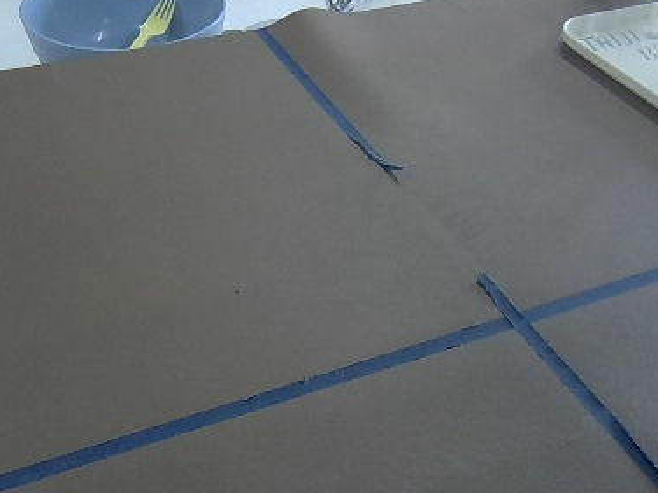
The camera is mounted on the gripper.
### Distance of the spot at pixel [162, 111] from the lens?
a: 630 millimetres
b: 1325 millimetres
a

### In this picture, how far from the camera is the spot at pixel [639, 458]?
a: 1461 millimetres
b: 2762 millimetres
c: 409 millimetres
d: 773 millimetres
c

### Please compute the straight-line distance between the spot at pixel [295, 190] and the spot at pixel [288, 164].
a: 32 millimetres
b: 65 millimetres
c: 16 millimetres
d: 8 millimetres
a

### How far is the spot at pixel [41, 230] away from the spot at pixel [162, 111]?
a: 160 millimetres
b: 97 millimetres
a

